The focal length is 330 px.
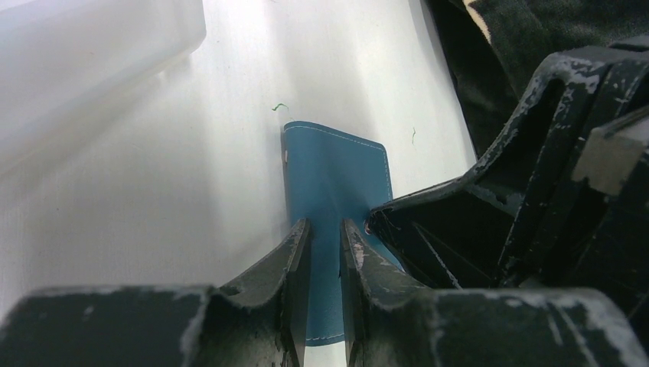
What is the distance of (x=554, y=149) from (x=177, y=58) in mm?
139

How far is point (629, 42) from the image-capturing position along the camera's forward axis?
7.7cm

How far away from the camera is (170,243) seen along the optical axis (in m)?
0.121

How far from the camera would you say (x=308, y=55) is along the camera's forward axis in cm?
20.3

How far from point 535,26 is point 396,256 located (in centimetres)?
25.3

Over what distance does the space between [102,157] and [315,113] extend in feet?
0.369

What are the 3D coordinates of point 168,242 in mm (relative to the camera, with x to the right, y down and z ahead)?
(-59, 21, 121)

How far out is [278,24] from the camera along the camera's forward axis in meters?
0.190

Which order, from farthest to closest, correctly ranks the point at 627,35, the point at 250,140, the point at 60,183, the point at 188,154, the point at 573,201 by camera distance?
the point at 627,35 > the point at 250,140 > the point at 188,154 > the point at 60,183 > the point at 573,201

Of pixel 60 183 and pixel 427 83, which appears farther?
pixel 427 83

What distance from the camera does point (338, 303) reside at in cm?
16.4

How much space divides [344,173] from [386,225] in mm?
41

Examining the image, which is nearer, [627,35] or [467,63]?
[627,35]

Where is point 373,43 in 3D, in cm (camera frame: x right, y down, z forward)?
(3.5, -11.3, 26.3)

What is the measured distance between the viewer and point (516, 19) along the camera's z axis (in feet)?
0.925

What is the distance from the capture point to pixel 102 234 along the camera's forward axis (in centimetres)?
10.7

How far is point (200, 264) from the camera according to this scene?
127mm

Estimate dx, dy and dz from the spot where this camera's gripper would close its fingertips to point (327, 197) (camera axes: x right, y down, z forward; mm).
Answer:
(1, -12, 22)

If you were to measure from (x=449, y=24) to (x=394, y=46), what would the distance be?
0.112 metres

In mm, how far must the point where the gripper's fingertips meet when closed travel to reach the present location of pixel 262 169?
41

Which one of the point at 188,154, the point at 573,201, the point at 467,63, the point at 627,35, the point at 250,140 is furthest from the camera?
the point at 467,63

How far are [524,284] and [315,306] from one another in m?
0.097

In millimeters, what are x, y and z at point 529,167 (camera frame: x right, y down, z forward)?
(50, -4, 82)

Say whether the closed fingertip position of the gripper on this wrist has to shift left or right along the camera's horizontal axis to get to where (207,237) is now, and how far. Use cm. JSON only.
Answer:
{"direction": "left", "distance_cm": 4.7}

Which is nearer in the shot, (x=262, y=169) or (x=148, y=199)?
(x=148, y=199)

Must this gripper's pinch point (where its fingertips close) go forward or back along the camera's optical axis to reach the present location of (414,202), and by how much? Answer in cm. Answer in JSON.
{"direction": "back", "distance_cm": 1.8}

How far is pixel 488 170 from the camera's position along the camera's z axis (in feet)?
0.284
